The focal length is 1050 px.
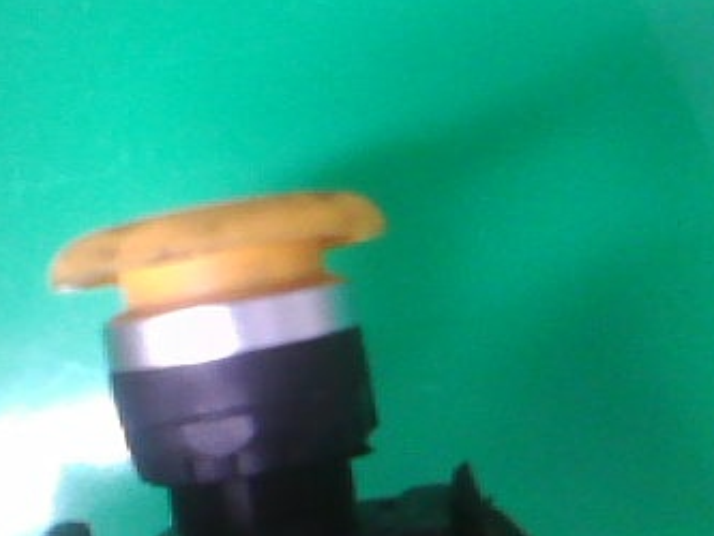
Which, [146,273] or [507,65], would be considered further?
[507,65]

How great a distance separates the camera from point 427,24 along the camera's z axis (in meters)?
0.170

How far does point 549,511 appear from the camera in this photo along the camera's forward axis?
0.167 m

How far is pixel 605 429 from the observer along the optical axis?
0.551 feet

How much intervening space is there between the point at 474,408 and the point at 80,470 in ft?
0.207

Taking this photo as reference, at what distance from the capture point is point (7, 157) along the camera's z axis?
6.59 inches

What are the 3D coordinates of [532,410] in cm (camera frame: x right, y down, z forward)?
(2.7, 2.2, 16.7)

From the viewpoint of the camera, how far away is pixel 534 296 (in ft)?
0.552

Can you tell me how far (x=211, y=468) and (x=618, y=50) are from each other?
4.18 inches

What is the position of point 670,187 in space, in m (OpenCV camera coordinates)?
(0.048, -0.012, 0.170)

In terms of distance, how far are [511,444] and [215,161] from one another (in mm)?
64

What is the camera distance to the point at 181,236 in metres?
0.100

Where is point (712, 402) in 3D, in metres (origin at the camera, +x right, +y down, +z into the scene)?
(0.055, 0.021, 0.169)

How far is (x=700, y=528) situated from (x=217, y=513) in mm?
99

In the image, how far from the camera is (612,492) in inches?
6.60

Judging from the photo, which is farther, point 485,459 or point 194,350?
point 485,459

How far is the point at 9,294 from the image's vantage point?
16.6 centimetres

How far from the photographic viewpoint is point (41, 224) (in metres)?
0.167

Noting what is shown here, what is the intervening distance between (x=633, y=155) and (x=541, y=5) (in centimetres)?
2.7

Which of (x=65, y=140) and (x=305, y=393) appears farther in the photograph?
(x=65, y=140)
